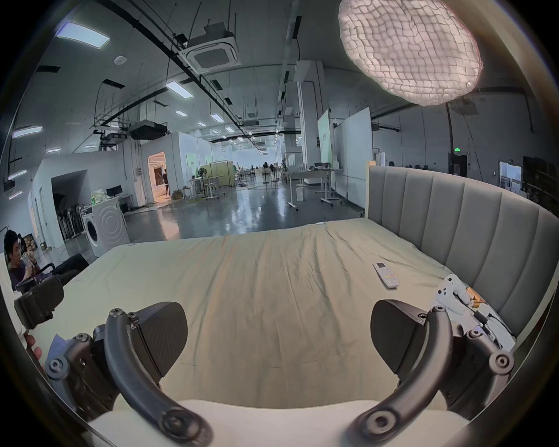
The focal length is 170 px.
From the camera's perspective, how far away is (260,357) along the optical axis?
0.939ft

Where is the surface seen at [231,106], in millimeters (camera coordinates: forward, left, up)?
(6214, 2236, 5466)

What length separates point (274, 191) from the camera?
5.344m

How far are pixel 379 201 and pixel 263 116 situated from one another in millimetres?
7752

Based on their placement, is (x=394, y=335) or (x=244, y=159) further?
(x=244, y=159)

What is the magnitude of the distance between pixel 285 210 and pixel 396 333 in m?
3.177

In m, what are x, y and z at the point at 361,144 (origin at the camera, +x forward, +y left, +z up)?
(2.414, -1.409, 1.359)

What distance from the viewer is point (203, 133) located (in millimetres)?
6556

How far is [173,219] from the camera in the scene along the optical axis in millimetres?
3520

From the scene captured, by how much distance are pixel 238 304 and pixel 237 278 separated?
13.7 cm

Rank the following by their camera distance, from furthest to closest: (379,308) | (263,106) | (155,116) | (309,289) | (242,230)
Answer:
(263,106), (155,116), (242,230), (309,289), (379,308)

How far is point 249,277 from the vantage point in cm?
57.3

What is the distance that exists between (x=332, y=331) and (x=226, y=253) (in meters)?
0.583

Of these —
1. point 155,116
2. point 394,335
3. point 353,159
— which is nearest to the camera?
point 394,335

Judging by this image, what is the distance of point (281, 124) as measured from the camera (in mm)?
6734

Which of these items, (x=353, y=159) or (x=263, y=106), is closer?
(x=353, y=159)

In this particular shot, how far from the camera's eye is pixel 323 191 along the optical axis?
4645mm

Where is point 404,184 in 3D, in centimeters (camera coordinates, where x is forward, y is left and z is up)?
(62.8, -59.3, 18.6)

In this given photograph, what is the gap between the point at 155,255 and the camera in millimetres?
761

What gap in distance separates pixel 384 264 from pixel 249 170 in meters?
6.668

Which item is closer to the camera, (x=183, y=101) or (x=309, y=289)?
(x=309, y=289)

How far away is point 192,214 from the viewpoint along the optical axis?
12.004 feet

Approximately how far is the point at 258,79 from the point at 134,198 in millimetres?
7075
